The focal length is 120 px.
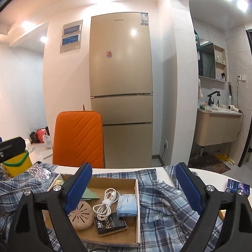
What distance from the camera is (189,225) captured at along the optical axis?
0.148 metres

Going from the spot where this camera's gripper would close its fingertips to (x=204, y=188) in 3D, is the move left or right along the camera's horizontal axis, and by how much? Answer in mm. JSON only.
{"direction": "right", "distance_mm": 47}

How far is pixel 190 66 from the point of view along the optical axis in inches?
35.78

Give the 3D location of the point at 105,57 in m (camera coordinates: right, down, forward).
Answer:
(-0.176, -0.559, 0.839)

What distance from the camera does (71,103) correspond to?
1452 millimetres

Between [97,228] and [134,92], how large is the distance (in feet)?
2.962

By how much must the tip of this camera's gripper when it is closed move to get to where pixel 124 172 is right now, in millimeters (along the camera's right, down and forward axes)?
(-17, 119, 261)

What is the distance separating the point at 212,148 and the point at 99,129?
194.5 centimetres

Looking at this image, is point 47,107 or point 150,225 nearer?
point 150,225

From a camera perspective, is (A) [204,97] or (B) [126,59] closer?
(B) [126,59]

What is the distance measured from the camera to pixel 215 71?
3.974 ft

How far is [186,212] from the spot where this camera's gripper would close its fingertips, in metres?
0.190

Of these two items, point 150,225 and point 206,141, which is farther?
point 206,141

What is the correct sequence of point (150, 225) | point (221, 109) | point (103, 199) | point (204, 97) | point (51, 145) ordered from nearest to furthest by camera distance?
point (150, 225) < point (103, 199) < point (221, 109) < point (204, 97) < point (51, 145)

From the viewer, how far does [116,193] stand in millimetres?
291

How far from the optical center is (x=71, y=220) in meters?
0.170

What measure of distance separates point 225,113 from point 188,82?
612mm

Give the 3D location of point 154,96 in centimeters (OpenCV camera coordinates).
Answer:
(35.4, -37.8, 144.3)

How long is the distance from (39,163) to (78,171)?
0.497 meters

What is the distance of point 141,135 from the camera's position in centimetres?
103.4

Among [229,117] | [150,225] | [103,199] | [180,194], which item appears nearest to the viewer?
[150,225]

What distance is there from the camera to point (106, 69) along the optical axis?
87.1cm

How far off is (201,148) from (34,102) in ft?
12.444

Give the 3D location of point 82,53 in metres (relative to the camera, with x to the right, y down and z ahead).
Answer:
(-0.568, -0.930, 1.258)

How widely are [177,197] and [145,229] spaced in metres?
0.109

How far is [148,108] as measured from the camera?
966 mm

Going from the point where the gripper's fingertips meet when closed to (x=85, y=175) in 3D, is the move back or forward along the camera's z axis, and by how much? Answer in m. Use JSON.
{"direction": "back", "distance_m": 0.032}
